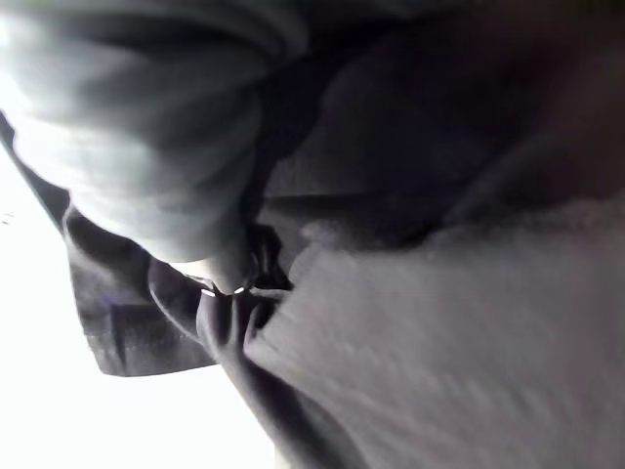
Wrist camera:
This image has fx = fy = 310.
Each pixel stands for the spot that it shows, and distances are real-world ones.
(1) The spot at pixel x=420, y=376 is how far from the spot at pixel x=539, y=58? A rough figure will do.
Solution: 0.08 m.
(2) I'd like the distance from the camera to the spot at pixel x=539, y=58. A rough figure will do.
Solution: 0.07 m.
(3) How far apart, point to point, are the spot at pixel x=491, y=48 and the spot at pixel x=466, y=247? A rough figure will do.
Solution: 0.05 m.
(4) distance camera the spot at pixel x=420, y=376
A rough figure will do.
Solution: 0.07 m.
(5) Looking at this photo, what's the depth of the spot at pixel x=466, y=247? A rough figure will do.
Solution: 0.07 m.
